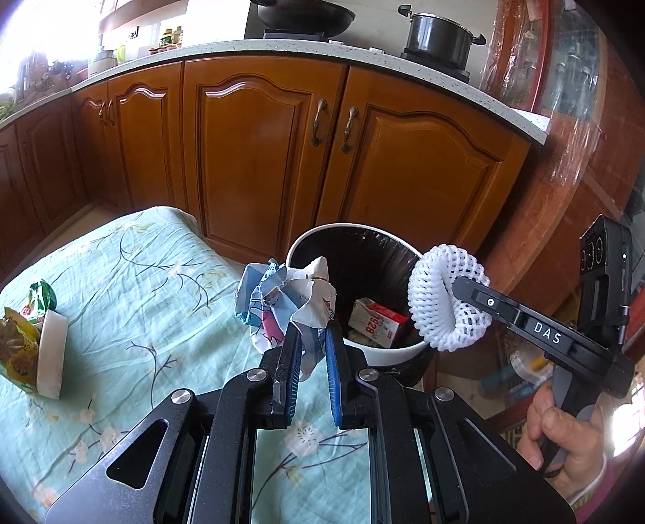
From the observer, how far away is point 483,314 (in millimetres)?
166

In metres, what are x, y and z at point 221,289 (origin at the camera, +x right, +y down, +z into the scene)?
(-0.096, 0.026, 0.255)

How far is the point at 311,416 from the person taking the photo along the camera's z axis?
0.177 meters

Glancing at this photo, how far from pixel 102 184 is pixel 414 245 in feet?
4.470

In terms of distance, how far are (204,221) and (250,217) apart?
7.82 inches

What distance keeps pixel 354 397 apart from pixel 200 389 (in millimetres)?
165

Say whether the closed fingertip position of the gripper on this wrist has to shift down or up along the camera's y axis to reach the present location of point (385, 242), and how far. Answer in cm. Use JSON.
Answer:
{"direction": "up", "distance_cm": 6.8}

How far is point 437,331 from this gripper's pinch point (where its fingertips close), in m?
0.121

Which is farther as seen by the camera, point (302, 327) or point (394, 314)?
point (394, 314)

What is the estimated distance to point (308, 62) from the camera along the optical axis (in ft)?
1.304

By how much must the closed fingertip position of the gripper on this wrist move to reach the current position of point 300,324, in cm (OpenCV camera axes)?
(-0.5, -0.6, -1.3)

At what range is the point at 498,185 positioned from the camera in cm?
43.2

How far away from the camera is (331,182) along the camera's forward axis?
57.9 centimetres

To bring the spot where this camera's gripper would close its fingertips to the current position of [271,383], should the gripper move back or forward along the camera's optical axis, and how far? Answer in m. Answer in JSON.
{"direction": "back", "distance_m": 0.055}

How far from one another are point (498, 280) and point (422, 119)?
1.452 ft

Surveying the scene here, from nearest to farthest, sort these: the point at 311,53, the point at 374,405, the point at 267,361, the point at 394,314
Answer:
the point at 374,405 < the point at 267,361 < the point at 394,314 < the point at 311,53

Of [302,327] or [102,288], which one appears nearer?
[302,327]

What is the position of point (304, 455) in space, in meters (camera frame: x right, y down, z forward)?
(-0.004, 0.149, 0.153)

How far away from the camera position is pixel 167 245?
0.948 feet

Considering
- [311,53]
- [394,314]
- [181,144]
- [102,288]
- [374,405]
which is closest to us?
[374,405]

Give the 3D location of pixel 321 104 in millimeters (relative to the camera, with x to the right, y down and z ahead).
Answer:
(22, -341, 450)

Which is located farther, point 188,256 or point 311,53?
point 311,53

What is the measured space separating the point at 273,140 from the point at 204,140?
0.720ft

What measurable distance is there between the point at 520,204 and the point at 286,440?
0.711 meters

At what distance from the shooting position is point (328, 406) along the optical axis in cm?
18.6

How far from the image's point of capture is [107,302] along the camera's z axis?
0.698 ft

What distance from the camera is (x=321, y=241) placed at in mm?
329
